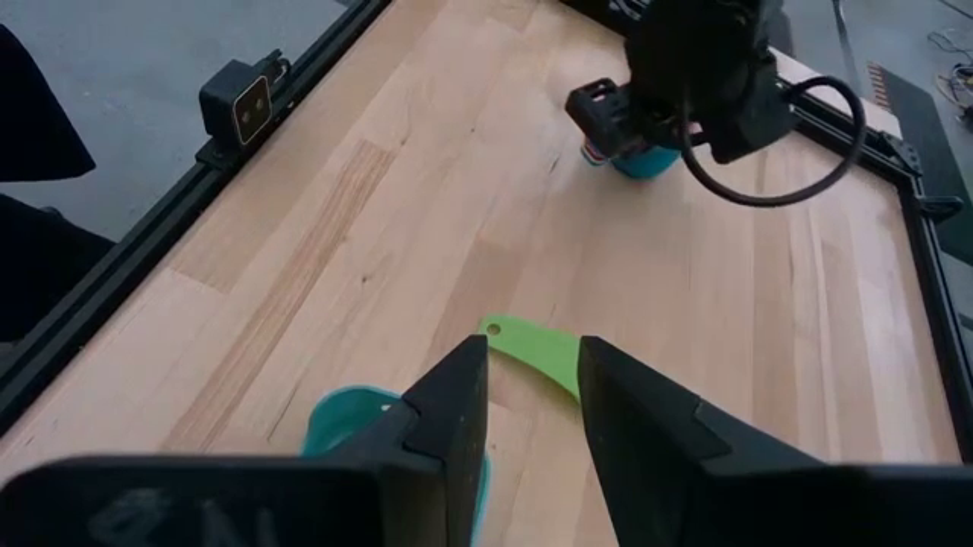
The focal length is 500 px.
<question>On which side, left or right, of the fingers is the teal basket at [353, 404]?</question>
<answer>left</answer>
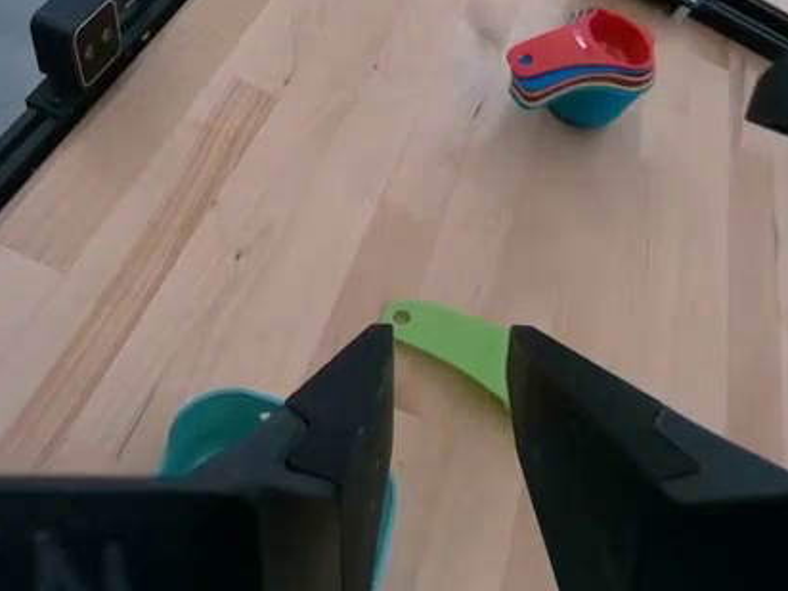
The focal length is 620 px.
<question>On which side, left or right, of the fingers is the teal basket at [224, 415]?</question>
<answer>left</answer>
